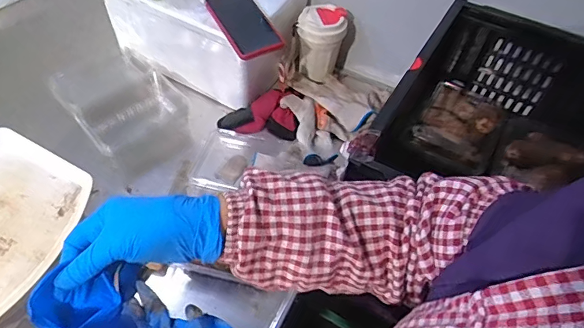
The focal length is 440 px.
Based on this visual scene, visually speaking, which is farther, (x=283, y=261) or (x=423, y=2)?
(x=423, y=2)

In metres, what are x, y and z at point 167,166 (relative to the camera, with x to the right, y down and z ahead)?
(-0.219, 0.005, 0.751)

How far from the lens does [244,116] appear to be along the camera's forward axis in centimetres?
82.5

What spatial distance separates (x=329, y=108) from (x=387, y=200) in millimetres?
422

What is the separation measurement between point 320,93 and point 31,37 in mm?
749

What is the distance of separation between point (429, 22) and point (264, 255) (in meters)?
0.635

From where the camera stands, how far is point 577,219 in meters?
0.229

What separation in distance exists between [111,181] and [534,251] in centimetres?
65.4

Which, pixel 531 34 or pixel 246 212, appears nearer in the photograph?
pixel 246 212

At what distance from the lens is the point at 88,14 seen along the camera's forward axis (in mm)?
1000

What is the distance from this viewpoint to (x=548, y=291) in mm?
233

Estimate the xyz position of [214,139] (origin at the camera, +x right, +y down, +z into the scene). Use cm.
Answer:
(-14.2, -4.6, 78.4)

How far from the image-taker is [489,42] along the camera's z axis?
0.733 metres

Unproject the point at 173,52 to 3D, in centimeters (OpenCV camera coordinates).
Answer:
(-23.1, -21.9, 82.7)

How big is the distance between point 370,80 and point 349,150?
1.516ft

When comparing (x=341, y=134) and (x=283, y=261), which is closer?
(x=283, y=261)

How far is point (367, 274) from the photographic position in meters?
0.383

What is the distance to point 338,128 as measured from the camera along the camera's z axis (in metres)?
0.812

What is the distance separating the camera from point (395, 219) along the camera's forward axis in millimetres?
384

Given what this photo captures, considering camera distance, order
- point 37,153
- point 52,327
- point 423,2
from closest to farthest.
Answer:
point 52,327, point 37,153, point 423,2

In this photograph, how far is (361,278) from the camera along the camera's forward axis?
15.45 inches

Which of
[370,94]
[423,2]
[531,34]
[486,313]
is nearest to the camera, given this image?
[486,313]

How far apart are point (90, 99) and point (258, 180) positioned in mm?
687
